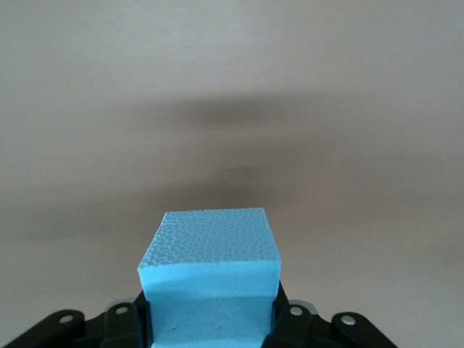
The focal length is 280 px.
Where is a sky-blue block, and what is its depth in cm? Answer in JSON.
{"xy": [210, 266], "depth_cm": 13.1}
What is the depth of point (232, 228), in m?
0.163
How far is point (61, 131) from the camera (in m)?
0.286
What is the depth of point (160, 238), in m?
0.151
